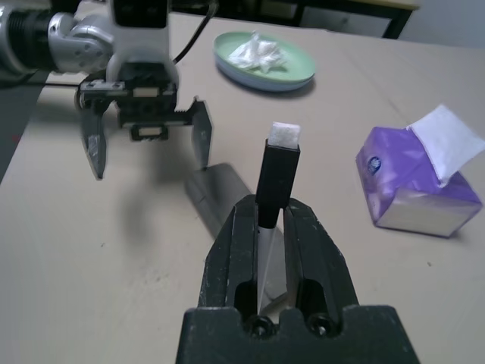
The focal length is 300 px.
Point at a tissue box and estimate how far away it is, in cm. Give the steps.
Pixel: (405, 195)
Endpoints: (362, 149), (454, 231)
Apparent size = sqrt((454 - 362)^2 + (231 - 149)^2) = 123 px
Real size: about 14.2 cm
Distance from the camera = focal length * real size / apparent size = 300 * 14.2 / 123 = 34.6 cm
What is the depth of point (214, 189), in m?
0.31
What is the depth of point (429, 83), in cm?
71.2
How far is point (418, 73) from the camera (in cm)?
74.7
